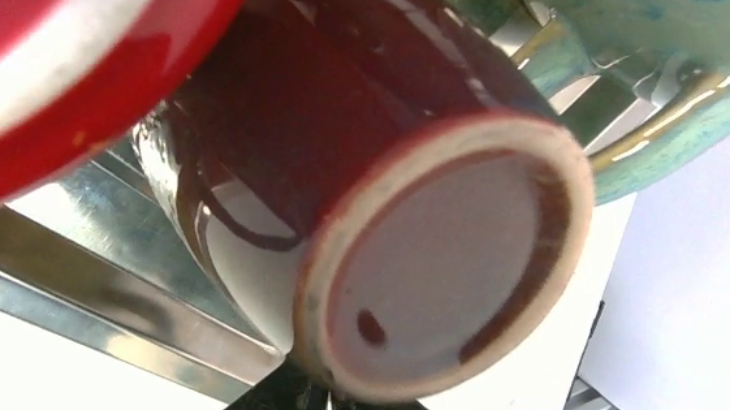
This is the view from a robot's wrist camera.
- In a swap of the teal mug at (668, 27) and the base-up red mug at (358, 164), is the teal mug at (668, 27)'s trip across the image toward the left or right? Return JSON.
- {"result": "left"}
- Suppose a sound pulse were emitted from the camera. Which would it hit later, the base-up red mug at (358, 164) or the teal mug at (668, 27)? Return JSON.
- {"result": "the teal mug"}
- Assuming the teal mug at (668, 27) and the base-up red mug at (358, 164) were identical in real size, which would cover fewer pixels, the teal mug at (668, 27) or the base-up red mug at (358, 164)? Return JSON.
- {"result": "the teal mug"}
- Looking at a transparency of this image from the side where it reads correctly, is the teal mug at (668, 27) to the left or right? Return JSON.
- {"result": "right"}
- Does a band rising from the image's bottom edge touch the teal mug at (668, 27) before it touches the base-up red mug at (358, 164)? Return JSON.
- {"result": "no"}
